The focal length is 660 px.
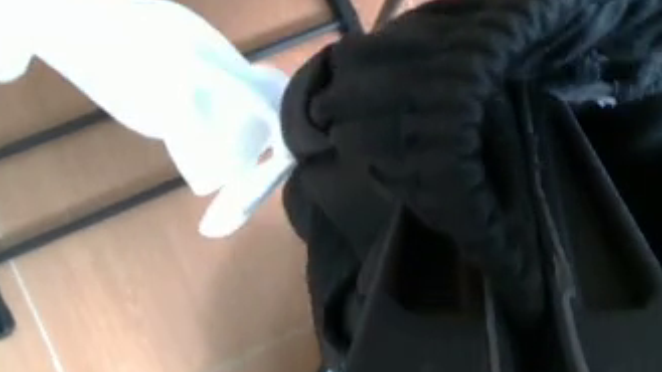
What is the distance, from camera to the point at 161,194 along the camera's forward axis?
1.230 meters

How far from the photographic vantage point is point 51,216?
48.18 inches

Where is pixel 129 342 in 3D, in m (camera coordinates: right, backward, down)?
(-0.333, -1.215, 0.263)

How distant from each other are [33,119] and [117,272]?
0.301 metres

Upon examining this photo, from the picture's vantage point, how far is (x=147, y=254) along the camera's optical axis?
4.028ft

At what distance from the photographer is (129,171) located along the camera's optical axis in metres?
1.234

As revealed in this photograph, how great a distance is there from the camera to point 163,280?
1.226 m

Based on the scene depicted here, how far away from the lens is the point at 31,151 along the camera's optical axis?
1225mm

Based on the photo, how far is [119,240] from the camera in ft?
4.024

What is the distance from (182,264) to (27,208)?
0.271 metres

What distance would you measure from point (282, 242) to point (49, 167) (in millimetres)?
414

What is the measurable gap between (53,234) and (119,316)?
17.9cm

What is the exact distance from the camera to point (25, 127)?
1226 millimetres

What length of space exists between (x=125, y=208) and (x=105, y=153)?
102 mm

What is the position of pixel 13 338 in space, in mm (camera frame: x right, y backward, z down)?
(-512, -1206, 248)

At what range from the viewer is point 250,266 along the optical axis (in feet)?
4.063

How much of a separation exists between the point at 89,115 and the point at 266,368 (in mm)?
541

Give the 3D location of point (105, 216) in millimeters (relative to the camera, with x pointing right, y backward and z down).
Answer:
(-379, -1224, 48)
